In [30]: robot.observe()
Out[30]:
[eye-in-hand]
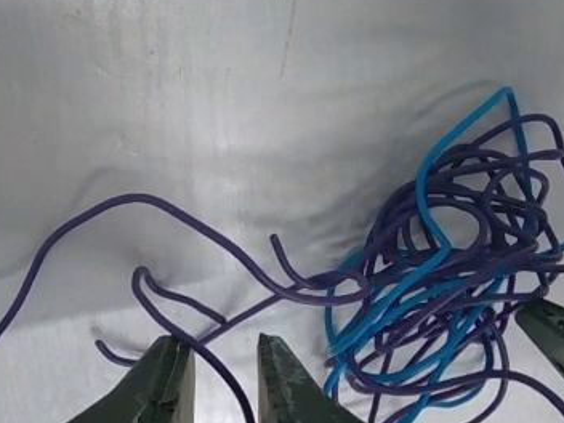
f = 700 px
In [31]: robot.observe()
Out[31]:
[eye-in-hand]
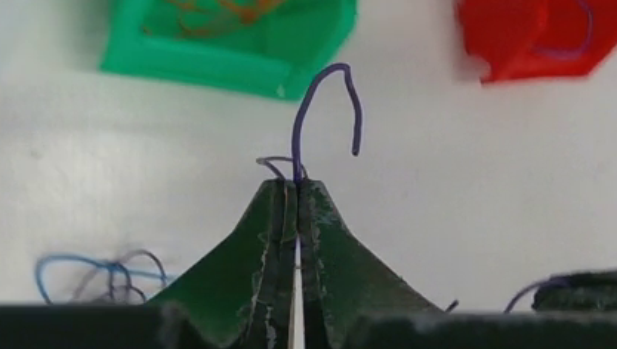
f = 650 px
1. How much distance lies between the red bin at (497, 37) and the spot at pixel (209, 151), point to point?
227 mm
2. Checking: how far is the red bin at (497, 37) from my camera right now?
464 mm
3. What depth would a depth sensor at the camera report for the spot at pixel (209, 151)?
395 mm
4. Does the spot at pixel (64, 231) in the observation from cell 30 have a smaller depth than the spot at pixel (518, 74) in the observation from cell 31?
yes
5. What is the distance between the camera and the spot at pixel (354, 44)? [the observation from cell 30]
159 mm
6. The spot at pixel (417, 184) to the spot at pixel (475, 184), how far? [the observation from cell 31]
60 mm
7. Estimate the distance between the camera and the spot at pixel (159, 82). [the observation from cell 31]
374 mm
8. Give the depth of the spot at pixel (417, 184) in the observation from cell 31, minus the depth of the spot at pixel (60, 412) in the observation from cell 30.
320 mm
